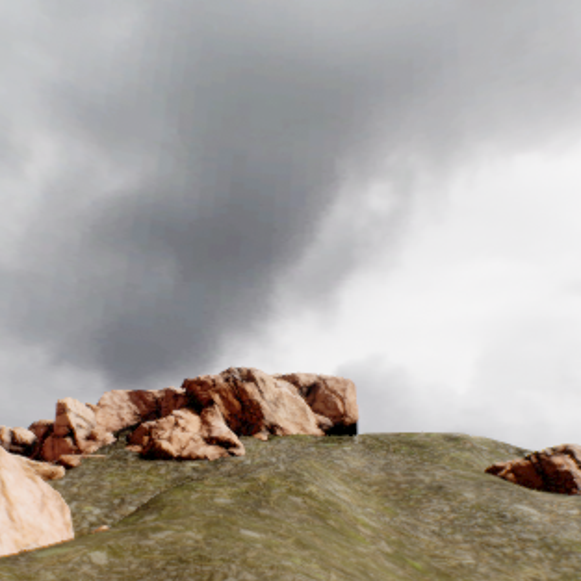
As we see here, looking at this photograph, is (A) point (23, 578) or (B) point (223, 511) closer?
(A) point (23, 578)

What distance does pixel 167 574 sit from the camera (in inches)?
692

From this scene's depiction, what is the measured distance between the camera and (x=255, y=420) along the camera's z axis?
77.0 metres

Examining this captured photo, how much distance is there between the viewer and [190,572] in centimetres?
1767

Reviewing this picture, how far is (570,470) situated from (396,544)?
33.4m

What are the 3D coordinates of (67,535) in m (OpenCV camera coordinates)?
(-11.41, 12.51, 27.61)

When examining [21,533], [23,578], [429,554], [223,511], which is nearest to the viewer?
[23,578]

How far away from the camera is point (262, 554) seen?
20181 millimetres

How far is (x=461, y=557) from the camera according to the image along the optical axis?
31551mm

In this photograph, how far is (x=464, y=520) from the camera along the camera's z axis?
40.1m

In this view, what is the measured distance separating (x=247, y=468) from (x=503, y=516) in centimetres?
2769

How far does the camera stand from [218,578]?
55.8 ft

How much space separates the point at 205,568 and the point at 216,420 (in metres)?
57.2

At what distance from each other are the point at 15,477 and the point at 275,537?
12.2 m

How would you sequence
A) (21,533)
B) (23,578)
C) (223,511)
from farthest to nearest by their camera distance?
(223,511)
(21,533)
(23,578)

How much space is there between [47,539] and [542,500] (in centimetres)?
4144

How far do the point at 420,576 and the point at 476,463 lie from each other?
155 ft

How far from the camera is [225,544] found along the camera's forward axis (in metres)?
21.1

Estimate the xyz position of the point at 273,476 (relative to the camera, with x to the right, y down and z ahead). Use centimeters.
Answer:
(-117, 1227, 3733)

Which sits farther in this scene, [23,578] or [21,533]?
[21,533]

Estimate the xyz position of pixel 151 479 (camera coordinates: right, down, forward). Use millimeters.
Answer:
(-14546, 19760, 57972)

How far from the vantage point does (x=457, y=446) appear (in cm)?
7677
